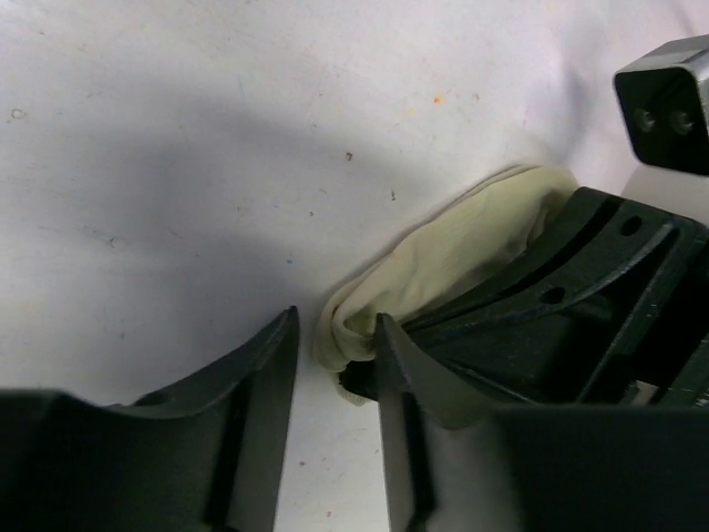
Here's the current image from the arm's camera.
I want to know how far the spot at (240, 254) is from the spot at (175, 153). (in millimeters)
35 mm
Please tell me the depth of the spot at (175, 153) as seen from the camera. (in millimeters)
113 mm
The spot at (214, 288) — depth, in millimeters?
132 mm
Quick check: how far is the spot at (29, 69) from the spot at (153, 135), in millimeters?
27 mm
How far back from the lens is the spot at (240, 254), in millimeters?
133 mm
